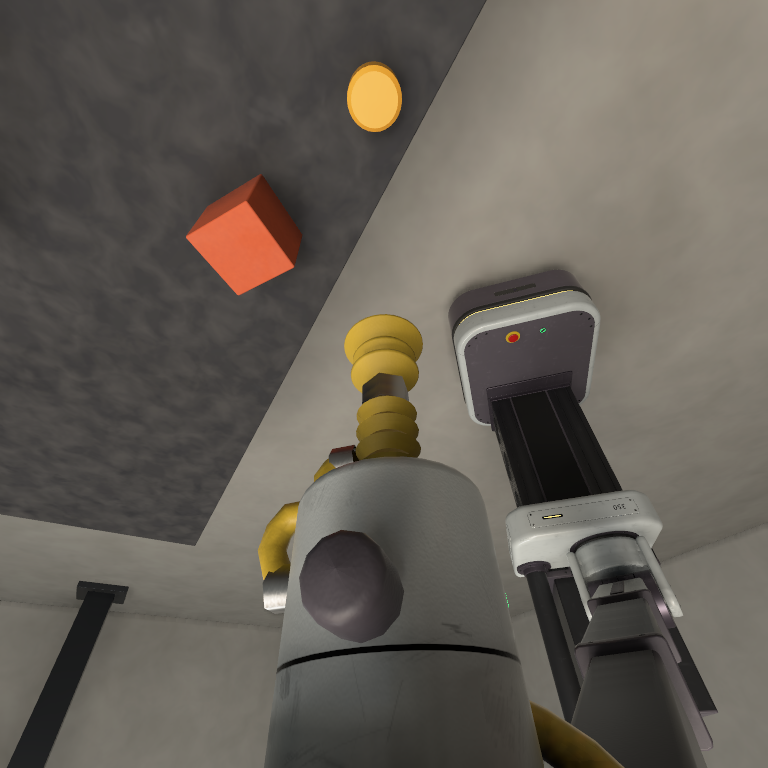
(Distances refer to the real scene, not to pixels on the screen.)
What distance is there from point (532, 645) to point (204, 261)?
17.740 ft

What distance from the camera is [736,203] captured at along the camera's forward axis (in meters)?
1.274

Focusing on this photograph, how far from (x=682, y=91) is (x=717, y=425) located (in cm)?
179.8

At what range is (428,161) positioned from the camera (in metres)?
1.156

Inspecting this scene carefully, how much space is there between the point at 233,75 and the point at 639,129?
4.015ft

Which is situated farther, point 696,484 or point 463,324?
point 696,484

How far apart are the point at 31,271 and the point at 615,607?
3.047ft

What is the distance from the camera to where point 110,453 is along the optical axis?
79.8 cm

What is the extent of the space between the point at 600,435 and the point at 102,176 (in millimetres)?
2358

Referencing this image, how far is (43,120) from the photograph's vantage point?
39.3cm

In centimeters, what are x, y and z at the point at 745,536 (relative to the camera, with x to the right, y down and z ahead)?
(291.0, 122.7, 314.7)

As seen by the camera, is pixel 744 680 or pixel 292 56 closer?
pixel 292 56

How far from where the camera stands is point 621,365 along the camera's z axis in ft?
5.855

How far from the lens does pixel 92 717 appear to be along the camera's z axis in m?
3.620

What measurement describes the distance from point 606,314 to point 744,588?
3.060m

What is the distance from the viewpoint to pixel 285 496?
2.538 meters

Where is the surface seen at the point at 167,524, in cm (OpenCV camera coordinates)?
(-57.1, 37.0, 103.1)

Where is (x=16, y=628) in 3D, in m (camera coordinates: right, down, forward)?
(-3.509, 2.335, 3.733)

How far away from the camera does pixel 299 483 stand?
2.429 m

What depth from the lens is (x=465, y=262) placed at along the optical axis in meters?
1.393

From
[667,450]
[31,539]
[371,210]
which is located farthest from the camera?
[31,539]

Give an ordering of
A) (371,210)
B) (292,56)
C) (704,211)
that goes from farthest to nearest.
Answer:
(704,211), (371,210), (292,56)

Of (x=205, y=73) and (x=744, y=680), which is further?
(x=744, y=680)
